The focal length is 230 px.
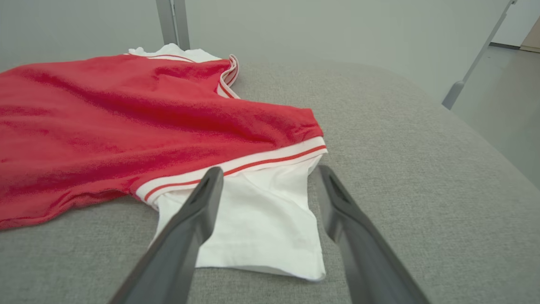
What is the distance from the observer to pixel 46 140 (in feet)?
0.65

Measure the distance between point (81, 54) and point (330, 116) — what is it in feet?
2.63

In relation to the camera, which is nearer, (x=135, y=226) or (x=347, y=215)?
(x=347, y=215)

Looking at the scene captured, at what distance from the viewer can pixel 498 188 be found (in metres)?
0.24

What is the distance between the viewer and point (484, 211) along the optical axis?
216 mm

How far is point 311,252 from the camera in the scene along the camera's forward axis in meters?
0.16

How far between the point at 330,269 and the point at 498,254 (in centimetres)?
14.7

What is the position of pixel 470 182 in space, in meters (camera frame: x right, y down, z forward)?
(0.207, 0.032, 0.241)

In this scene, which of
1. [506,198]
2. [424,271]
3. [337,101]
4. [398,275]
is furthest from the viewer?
[337,101]

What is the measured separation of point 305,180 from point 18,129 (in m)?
0.27

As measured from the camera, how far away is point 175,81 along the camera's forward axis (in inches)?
9.76

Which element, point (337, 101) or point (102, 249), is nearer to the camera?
point (102, 249)

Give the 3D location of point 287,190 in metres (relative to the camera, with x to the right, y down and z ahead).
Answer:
(0.014, 0.032, 0.191)

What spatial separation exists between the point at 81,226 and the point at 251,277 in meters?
0.13

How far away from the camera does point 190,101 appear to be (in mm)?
218

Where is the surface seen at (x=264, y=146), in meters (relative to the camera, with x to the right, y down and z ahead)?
(-0.005, -0.005, 0.215)

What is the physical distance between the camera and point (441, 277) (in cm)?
17.0

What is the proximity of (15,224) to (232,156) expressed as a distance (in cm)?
16.4

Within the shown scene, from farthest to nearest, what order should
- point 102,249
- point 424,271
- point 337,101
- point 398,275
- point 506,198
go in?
point 337,101
point 506,198
point 424,271
point 102,249
point 398,275

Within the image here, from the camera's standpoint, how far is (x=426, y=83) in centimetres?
85.8

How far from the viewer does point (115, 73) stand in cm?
26.0

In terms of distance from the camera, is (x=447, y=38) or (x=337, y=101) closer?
(x=337, y=101)

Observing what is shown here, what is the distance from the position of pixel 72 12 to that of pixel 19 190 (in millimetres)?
714
